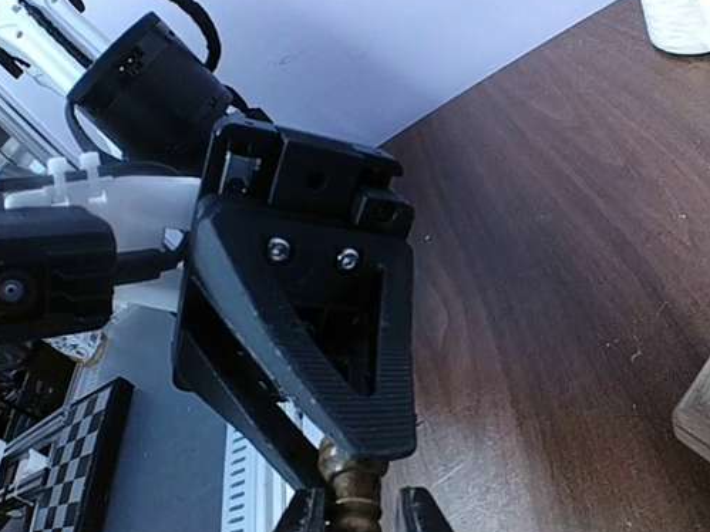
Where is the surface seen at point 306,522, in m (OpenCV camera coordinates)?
(-0.009, 0.046, 0.078)

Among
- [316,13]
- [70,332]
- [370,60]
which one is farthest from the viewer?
[370,60]

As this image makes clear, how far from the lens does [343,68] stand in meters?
0.574

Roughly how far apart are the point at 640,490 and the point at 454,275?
218mm

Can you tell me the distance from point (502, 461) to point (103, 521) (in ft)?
1.461

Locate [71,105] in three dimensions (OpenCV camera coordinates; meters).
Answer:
(-0.121, -0.067, 0.173)

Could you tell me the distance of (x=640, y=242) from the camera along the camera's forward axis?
284mm

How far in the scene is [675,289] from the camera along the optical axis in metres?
0.249

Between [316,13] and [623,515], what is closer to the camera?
[623,515]

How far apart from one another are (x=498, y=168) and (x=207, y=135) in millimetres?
298

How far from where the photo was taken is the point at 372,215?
0.504ft

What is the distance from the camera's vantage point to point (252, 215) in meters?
0.134

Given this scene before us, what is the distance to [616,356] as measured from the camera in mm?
252

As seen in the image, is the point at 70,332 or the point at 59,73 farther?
the point at 59,73

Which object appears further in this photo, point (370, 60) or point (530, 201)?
point (370, 60)

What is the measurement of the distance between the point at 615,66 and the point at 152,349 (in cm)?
65.3

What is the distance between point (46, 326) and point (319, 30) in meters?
0.519

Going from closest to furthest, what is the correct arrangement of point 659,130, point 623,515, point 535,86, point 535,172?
point 623,515
point 659,130
point 535,172
point 535,86

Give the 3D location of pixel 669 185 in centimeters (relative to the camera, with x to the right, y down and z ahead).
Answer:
(22.6, -5.6, 29.3)

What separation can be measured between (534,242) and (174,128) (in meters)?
0.264

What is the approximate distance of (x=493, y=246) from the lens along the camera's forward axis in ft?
1.206

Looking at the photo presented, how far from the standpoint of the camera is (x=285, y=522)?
0.255 ft

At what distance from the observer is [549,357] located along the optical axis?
0.920 feet
